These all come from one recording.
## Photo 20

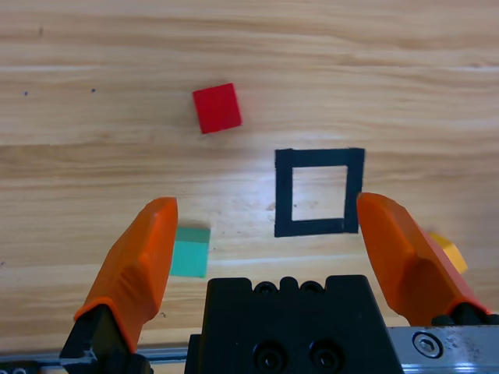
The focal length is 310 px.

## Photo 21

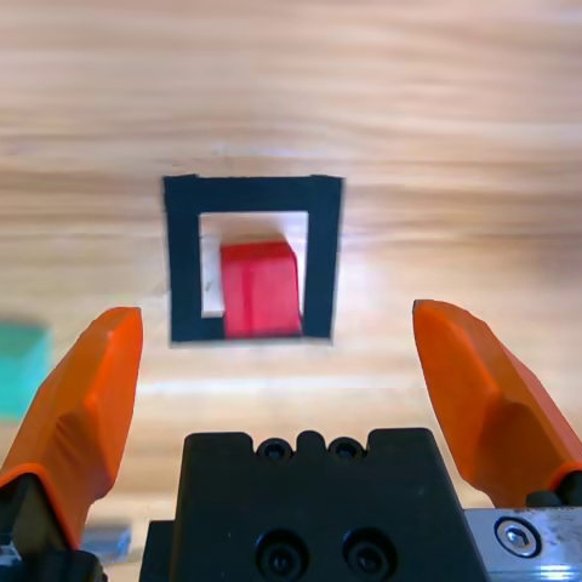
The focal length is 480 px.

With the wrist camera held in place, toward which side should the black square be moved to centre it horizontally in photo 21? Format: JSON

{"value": "right"}

